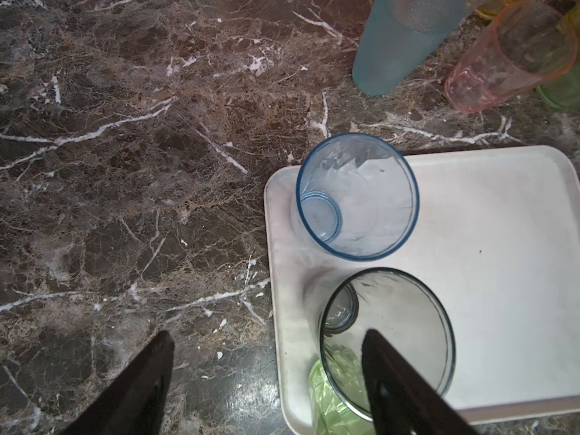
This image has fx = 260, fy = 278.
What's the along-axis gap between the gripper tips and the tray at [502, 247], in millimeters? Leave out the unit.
185
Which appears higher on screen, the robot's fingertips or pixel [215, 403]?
the robot's fingertips
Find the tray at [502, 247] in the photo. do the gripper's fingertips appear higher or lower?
lower
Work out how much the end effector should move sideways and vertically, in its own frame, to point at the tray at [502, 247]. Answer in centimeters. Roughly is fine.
29 right / 10 down
